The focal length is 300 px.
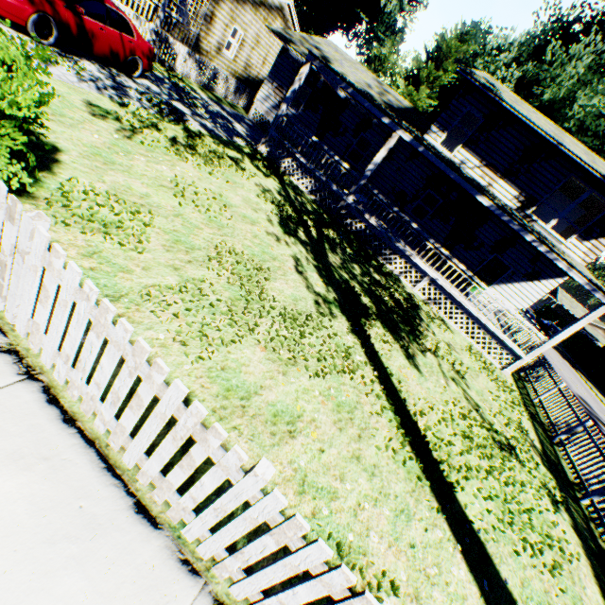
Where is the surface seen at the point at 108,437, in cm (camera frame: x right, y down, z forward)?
(-168, 117, 262)

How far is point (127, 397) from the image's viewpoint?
3.05 metres

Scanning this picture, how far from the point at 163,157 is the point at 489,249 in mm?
15932

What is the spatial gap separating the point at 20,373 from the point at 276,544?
8.21ft

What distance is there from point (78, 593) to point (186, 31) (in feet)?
78.8

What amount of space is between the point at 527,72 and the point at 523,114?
2150 centimetres

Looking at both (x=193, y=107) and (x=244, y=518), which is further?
(x=193, y=107)

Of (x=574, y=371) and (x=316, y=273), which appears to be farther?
(x=574, y=371)

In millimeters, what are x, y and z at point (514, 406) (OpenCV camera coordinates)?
(7355, 3588, 10484)

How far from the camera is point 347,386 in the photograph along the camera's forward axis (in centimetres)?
543

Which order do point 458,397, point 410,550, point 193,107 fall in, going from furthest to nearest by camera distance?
point 193,107
point 458,397
point 410,550

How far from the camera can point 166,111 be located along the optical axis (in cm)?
1045

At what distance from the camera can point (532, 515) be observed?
6.10m

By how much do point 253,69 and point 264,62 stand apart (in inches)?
40.0

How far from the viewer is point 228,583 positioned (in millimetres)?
2406

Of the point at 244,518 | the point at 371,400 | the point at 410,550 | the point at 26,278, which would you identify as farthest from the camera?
the point at 371,400

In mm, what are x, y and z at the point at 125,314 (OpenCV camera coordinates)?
(-2179, 145, 3719)

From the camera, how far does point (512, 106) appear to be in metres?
13.6

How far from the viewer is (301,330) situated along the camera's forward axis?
5707 mm

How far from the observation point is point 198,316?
4.45 m

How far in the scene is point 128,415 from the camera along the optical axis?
2355 millimetres

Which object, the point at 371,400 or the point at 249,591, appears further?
the point at 371,400

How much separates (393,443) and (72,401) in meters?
4.54
